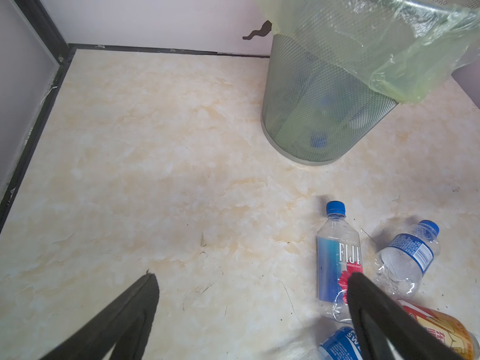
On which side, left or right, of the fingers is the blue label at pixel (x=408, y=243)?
My answer: right.
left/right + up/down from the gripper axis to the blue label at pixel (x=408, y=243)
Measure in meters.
The sideways and vertical offset from the gripper's axis to the blue label at pixel (x=408, y=243) is 0.253 meters right and 0.152 meters down.
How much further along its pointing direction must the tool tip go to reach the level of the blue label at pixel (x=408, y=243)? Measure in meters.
The blue label at pixel (x=408, y=243) is 0.173 meters ahead.
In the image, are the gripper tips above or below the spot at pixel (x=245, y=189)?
In the image, the gripper tips are below the spot at pixel (x=245, y=189).
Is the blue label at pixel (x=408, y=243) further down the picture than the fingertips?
No.
